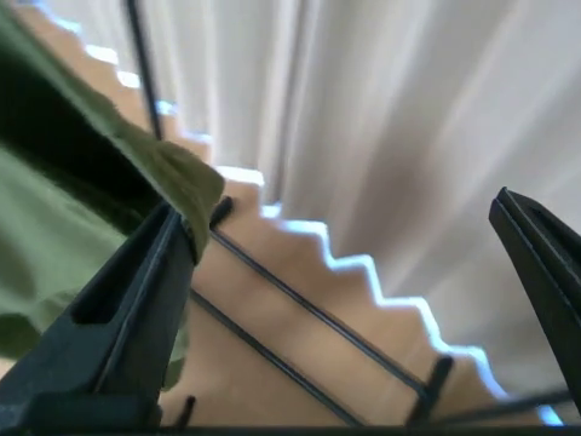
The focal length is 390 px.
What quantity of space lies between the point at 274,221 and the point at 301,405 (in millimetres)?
466

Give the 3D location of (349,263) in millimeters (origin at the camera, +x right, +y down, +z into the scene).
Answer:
(159, 122, 1055)

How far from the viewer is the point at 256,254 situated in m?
1.055

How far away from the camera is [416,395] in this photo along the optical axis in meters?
0.932

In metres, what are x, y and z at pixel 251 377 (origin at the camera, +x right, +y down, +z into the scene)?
(-0.089, 0.369, 0.927)

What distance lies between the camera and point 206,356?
94.3 centimetres

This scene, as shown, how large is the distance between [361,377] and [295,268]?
1.024ft

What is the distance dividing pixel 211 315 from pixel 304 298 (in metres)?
0.231

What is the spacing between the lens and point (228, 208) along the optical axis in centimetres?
111.1

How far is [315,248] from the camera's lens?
1.066 metres

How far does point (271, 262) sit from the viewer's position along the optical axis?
104.8cm

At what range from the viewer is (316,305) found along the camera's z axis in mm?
997

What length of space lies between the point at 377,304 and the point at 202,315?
0.436 metres

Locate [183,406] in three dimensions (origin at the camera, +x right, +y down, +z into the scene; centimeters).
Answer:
(-23.4, 41.6, 89.2)

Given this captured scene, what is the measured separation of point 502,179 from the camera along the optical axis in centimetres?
58.5

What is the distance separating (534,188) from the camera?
1.840 ft
